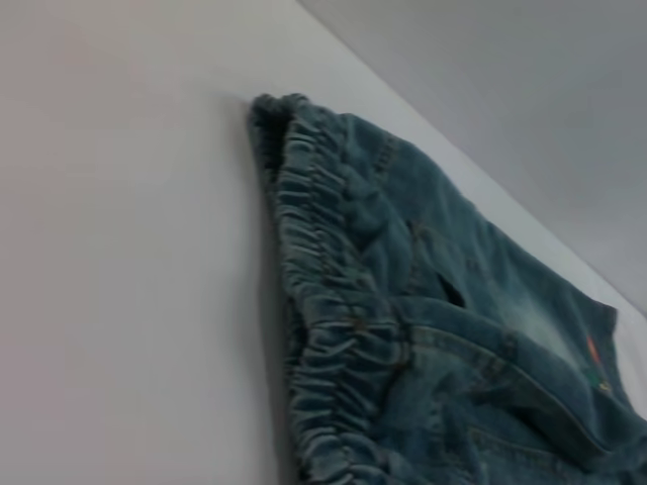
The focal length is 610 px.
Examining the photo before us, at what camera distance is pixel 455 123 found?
22.16 inches

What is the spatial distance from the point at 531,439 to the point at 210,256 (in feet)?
0.783

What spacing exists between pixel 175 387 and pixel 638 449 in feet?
1.092

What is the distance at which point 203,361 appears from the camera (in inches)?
8.79

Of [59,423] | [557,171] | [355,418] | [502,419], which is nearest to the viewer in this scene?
[59,423]

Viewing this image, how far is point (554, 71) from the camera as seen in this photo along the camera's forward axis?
51.6cm

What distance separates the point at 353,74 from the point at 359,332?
26.6cm

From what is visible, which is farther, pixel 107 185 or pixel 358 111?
pixel 358 111

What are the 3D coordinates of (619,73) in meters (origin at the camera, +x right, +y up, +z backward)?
(0.253, 0.144, -0.520)

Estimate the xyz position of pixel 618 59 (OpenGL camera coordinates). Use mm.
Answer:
(246, 152, -507)

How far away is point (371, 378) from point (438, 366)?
0.042 metres

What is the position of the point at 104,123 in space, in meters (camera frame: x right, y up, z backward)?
(-0.082, 0.047, -0.240)

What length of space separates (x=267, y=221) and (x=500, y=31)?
293 mm

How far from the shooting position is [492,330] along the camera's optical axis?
0.306 m

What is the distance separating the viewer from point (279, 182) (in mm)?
295

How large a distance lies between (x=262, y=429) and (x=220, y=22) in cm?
22.6

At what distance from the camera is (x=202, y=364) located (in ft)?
0.729

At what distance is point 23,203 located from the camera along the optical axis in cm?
19.7

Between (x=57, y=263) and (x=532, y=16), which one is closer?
(x=57, y=263)

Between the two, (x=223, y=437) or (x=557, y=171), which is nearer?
(x=223, y=437)

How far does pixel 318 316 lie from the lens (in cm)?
25.3

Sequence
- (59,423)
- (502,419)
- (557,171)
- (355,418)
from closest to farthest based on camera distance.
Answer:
1. (59,423)
2. (355,418)
3. (502,419)
4. (557,171)

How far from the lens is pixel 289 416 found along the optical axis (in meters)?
0.242
